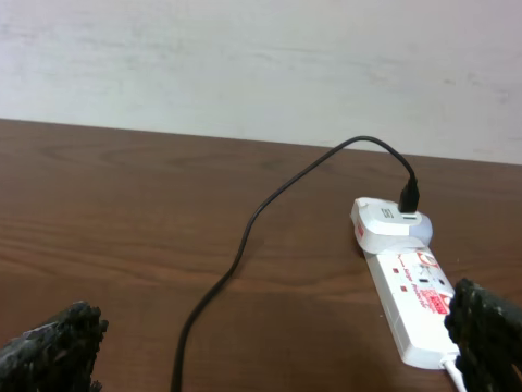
Check whether the width of the white adapter at x=393, y=233 is under 0.05 m.
(1) Yes
(2) No
2
Estimate the actual length of the white adapter at x=393, y=233.
(1) 0.312 m
(2) 0.621 m
(3) 1.239 m
(4) 0.156 m
4
Where along the depth axis is the white adapter at x=393, y=233, counting from the camera?
(1) 0.186 m
(2) 0.333 m
2
